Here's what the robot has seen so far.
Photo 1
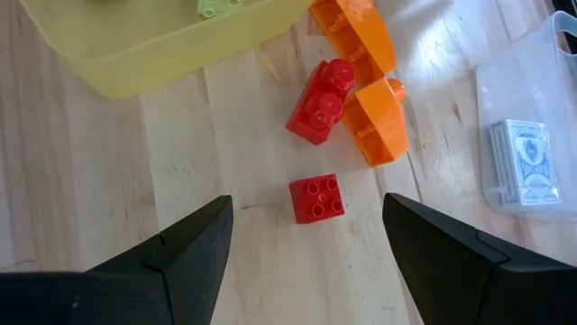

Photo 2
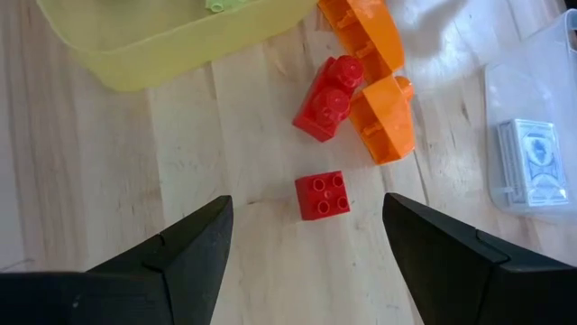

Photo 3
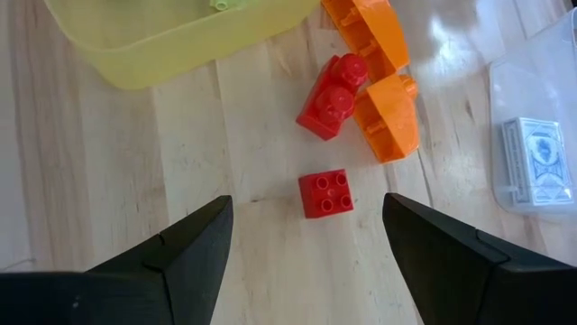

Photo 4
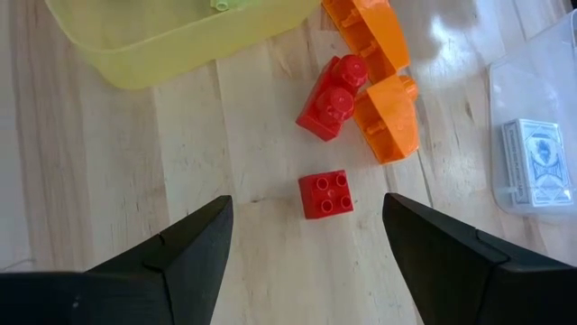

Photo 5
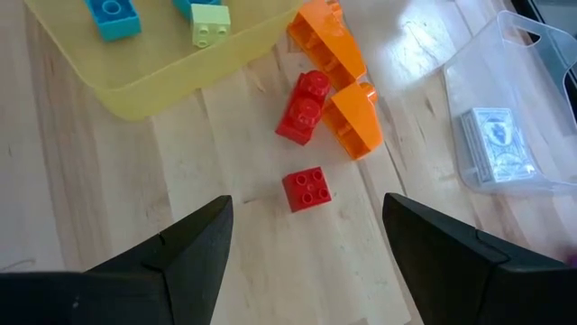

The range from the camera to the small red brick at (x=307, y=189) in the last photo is 24.9 centimetres.
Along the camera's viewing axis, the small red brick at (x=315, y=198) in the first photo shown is 21.3 centimetres out.
